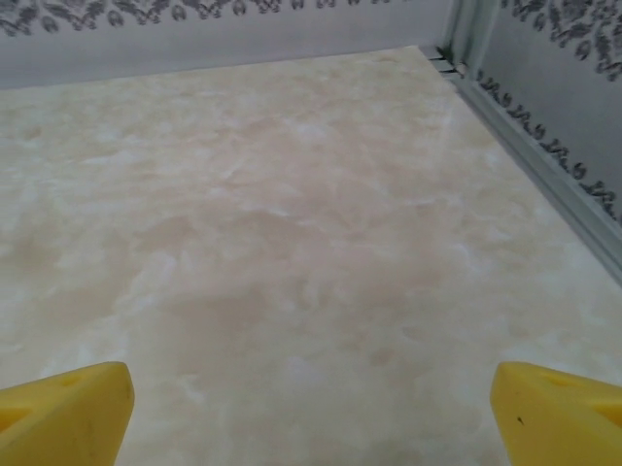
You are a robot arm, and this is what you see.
If you measured straight from the spot at pixel <168, 287> to the spot at pixel <535, 380> with a ruler, what would you get?
[1] 58.1 cm
[2] 27.0 cm
[3] 39.6 cm
[4] 18.4 cm
4
If you measured straight from the spot at pixel <231, 217> to the spot at pixel <125, 424> with a ruler, what would you get?
[1] 10.6 cm
[2] 16.6 cm
2
If you measured straight from the spot at pixel <397, 311> to the spot at pixel <450, 429> with a ruler, what would you get?
[1] 21.4 cm
[2] 6.1 cm
[3] 11.4 cm
2
Depth estimate for the spot at pixel <125, 424>, please.
[1] 5.1 cm
[2] 9.1 cm
[3] 2.9 cm
[4] 1.6 cm
2
Which has the larger depth value, the spot at pixel <450, 429> or the spot at pixel <397, 311>?
[1] the spot at pixel <450, 429>
[2] the spot at pixel <397, 311>
2
